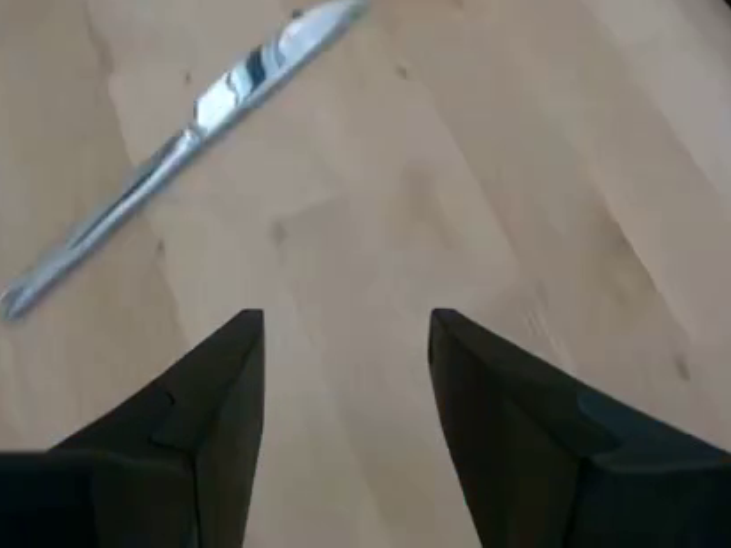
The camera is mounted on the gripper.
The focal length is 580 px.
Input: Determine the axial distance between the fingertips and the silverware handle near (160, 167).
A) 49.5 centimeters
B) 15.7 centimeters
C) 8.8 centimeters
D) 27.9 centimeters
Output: B)
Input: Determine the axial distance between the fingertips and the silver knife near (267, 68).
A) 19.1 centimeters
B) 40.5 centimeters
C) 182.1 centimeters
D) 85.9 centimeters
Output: A)
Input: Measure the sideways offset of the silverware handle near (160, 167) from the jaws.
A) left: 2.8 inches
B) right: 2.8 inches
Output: A)
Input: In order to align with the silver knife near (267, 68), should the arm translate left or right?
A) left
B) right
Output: A)
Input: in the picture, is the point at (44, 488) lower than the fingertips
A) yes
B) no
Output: A)
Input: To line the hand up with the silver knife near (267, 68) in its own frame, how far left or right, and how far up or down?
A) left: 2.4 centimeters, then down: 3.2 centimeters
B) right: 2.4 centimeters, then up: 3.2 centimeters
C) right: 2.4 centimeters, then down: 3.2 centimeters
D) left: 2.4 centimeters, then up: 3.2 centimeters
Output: D)
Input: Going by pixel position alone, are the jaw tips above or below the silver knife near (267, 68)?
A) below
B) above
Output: A)
